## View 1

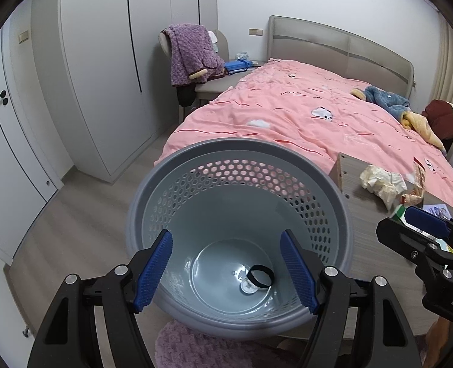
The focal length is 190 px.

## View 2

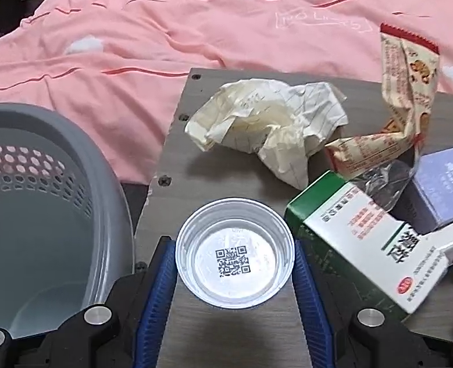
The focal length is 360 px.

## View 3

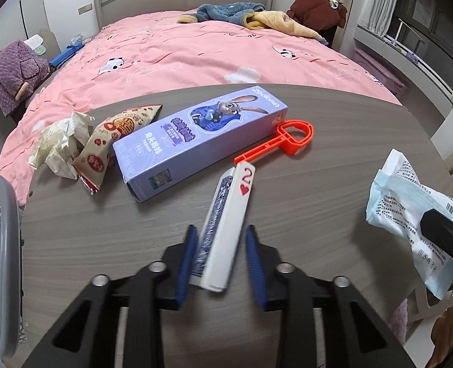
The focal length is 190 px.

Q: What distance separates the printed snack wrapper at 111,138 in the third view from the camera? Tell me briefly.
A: About 125 mm from the camera.
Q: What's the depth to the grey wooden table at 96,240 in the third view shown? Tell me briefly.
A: 117 mm, roughly.
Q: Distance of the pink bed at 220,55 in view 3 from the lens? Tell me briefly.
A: I'd say 418 mm.
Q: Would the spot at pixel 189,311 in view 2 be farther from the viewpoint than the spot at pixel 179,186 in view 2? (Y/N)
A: N.
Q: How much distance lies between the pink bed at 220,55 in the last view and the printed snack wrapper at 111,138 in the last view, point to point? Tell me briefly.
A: Straight line: 429 mm.
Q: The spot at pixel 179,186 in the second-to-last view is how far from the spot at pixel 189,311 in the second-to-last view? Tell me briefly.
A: Somewhere around 77 mm.
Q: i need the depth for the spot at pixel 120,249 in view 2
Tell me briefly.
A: Somewhere near 170 mm.
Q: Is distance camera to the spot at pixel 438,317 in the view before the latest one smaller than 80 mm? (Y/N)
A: N.
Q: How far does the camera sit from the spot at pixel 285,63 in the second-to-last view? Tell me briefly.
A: I'd estimate 421 mm.
